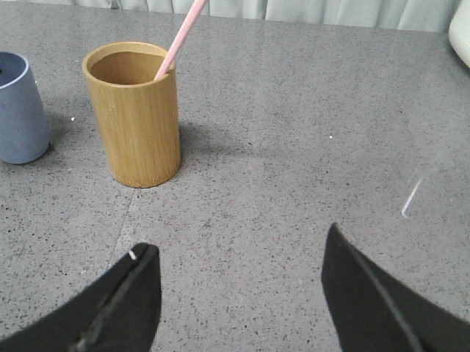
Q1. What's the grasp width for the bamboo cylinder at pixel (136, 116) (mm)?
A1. about 77mm

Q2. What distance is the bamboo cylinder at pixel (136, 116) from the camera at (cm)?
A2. about 32.7cm

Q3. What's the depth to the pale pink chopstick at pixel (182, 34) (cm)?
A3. about 29.1cm

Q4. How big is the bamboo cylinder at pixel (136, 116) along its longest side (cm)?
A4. about 15.0cm

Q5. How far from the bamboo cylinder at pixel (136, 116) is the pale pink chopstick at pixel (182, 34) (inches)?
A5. about 3.3in

